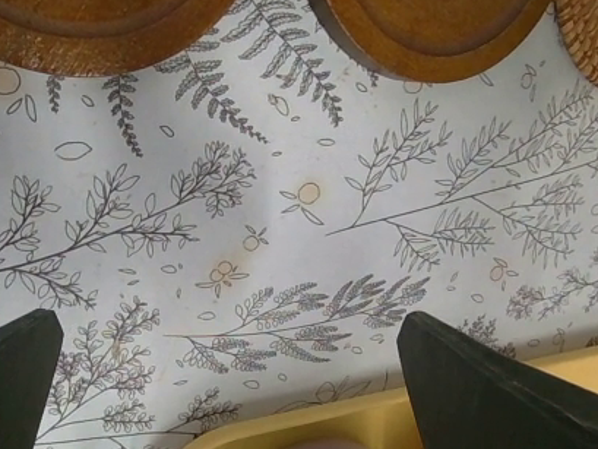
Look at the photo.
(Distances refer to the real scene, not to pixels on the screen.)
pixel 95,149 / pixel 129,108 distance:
16 millimetres.
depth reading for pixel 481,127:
236 millimetres.
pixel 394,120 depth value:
216 millimetres.
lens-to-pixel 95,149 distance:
169 millimetres.
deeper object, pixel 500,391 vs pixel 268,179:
Pixel 268,179.
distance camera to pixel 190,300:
196 millimetres.
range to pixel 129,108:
170 millimetres.
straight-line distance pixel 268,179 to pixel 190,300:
50 millimetres.
